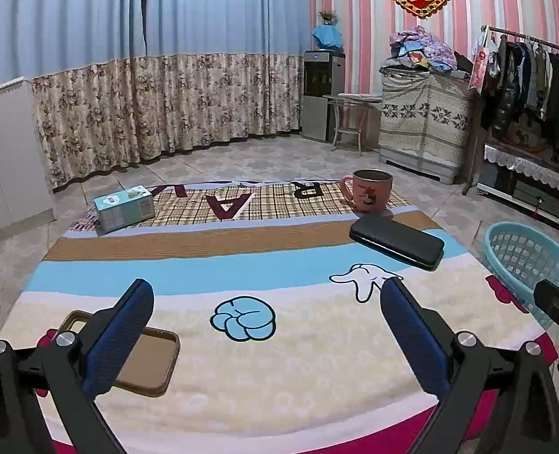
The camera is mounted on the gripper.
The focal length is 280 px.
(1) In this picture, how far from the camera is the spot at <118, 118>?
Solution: It's 6 feet away.
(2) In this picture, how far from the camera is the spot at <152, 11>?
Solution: It's 5 feet away.
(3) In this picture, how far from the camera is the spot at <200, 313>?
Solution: It's 1 foot away.
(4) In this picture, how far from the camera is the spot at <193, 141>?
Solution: It's 8 feet away.
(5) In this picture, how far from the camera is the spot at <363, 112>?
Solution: It's 8 feet away.
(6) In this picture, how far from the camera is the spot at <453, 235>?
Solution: It's 4 feet away.
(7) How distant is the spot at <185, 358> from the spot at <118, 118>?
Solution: I'd say 7 feet.
